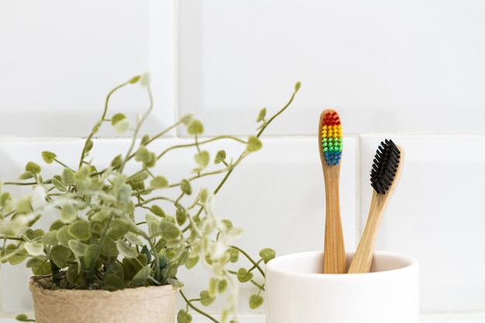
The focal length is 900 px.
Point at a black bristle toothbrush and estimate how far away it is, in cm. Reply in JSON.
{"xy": [379, 200], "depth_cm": 46.7}
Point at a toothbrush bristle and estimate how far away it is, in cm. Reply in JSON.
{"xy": [331, 137], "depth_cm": 46.3}
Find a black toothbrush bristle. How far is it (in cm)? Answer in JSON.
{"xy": [384, 166], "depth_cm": 46.5}
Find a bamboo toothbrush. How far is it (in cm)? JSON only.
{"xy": [332, 191], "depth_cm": 46.9}
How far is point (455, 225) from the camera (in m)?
0.520
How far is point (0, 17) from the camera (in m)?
0.521
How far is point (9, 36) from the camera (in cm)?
52.1
